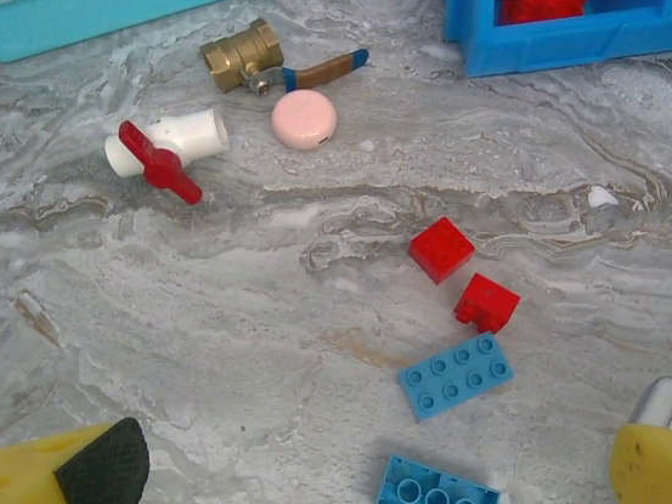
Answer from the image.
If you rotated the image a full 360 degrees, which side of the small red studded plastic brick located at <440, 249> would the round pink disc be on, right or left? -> left
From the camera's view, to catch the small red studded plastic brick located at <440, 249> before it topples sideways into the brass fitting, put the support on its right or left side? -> left
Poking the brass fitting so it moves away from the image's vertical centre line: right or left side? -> right
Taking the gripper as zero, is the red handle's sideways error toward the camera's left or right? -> left
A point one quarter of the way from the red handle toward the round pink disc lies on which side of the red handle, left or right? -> right
